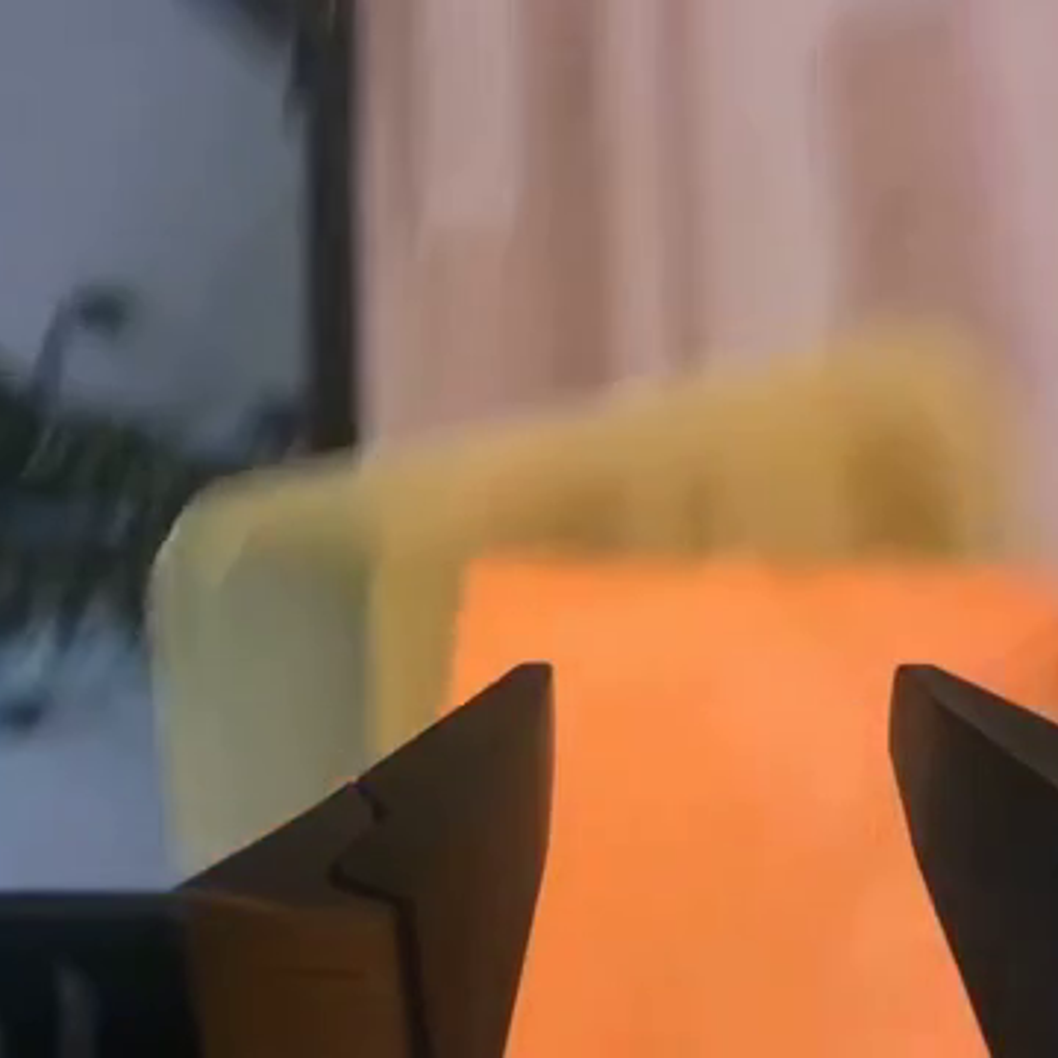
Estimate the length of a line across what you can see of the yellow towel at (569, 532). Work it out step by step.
Physical size ≈ 21.2 cm
Edges: (162, 694), (976, 371)
Apparent size = √((976 - 162)² + (694 - 371)²) = 876 px
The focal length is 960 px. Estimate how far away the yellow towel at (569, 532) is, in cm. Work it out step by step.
Depth = focal length × physical size / apparent size = 960 × 21.2 / 876 = 23.2 cm
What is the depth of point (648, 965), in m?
0.211
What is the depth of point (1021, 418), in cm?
22.2
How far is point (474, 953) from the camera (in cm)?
7.3
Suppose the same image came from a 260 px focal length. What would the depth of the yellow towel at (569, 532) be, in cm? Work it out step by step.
Depth = focal length × physical size / apparent size = 260 × 21.2 / 876 = 6.3 cm
